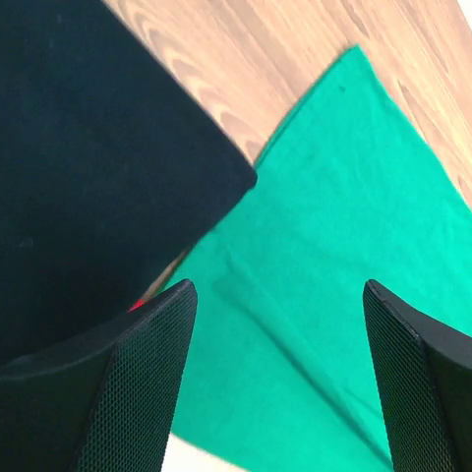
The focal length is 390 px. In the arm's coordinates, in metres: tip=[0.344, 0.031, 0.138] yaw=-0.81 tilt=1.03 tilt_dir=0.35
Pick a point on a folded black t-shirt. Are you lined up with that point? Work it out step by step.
Folded black t-shirt: pixel (75, 167)
Where the gripper would land if lowered straight down: (181, 274)
Gap right in the image ≈ -0.066 m
Gap up in the image ≈ 0.048 m
Image right, in the arm's axes = (cos(yaw), sin(yaw)) = (cos(-0.81), sin(-0.81)) = (0.689, -0.724)
Image up, in the arm's axes = (-sin(yaw), cos(yaw)) = (0.724, 0.689)
Move = gap right × image right + gap up × image up = -0.066 × (0.689, -0.724) + 0.048 × (0.724, 0.689) = (-0.011, 0.081) m
New position = tip + move = (0.344, 0.031) + (-0.011, 0.081) = (0.333, 0.112) m
Length of the move = √((-0.011)² + 0.081²) = 0.082 m
Lined up (within 0.02 m)? 0.082 ≥ 0.02, so no
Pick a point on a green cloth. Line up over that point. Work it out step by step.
Green cloth: pixel (370, 226)
Where the gripper would land if lowered straight down: (181, 274)
Gap right in the image ≈ 0.169 m
Gap up in the image ≈ 0.037 m
Image right, in the arm's axes = (cos(yaw), sin(yaw)) = (cos(-0.81), sin(-0.81)) = (0.689, -0.724)
Image up, in the arm's axes = (-sin(yaw), cos(yaw)) = (0.724, 0.689)
Move = gap right × image right + gap up × image up = 0.169 × (0.689, -0.724) + 0.037 × (0.724, 0.689) = (0.143, -0.097) m
New position = tip + move = (0.344, 0.031) + (0.143, -0.097) = (0.487, -0.066) m
Length of the move = √(0.143² + (-0.097)²) = 0.173 m
Lined up already (within 0.02 m)? 0.173 ≥ 0.02, so no
